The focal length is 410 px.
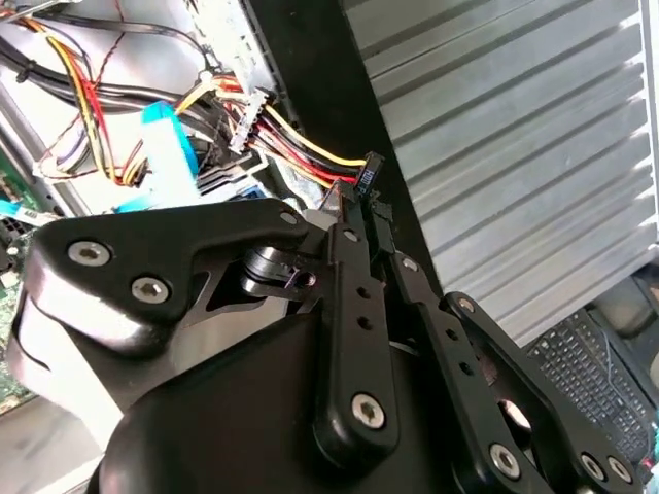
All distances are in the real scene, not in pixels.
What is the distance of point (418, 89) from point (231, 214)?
312 millimetres

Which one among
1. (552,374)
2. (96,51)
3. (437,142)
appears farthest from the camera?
(552,374)

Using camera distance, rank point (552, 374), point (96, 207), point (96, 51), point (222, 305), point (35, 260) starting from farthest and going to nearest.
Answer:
1. point (552, 374)
2. point (96, 207)
3. point (96, 51)
4. point (222, 305)
5. point (35, 260)

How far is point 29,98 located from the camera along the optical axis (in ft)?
0.892

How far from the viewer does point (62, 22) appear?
0.264m

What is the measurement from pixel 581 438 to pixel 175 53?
1.034 feet

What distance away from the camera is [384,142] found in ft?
0.582

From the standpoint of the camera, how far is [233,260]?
0.101m

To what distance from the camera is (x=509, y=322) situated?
0.478 metres

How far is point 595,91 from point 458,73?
0.173 metres

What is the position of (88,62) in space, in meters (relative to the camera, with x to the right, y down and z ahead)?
(-0.156, -0.119, 0.262)

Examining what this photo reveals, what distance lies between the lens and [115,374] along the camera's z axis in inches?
2.71

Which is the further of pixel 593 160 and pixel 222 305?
pixel 593 160

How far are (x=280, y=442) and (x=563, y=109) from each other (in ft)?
1.548

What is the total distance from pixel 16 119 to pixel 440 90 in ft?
1.093

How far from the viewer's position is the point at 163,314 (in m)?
0.069

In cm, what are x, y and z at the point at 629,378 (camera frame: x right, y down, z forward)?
(49.6, 22.0, 66.3)

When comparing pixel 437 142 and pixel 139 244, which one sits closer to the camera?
pixel 139 244

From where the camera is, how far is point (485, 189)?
417mm

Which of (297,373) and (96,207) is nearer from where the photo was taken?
(297,373)

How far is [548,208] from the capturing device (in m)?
0.451

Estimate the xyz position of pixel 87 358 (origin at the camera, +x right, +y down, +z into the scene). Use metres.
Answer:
(-0.041, 0.019, 0.068)

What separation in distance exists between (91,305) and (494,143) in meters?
0.412
